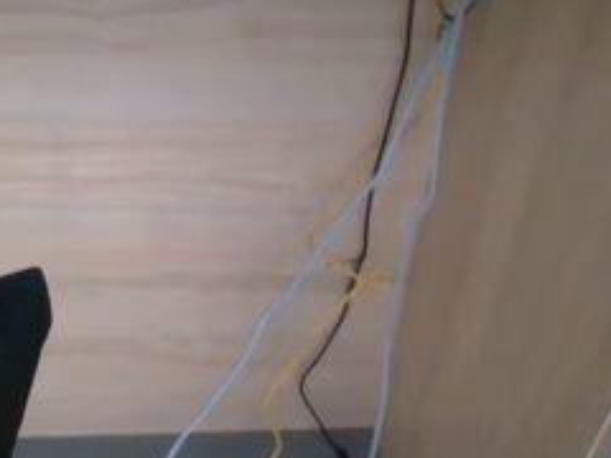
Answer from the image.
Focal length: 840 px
Camera-to-surface at column 365, row 54 range? Answer: 86 centimetres
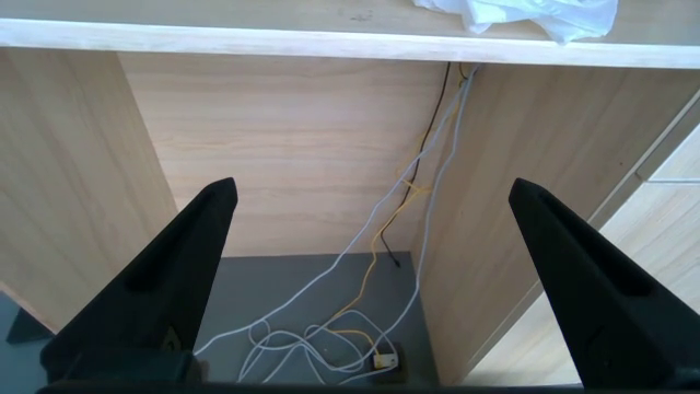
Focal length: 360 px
Camera-to-surface at column 468, row 313 range? Answer: 84 centimetres
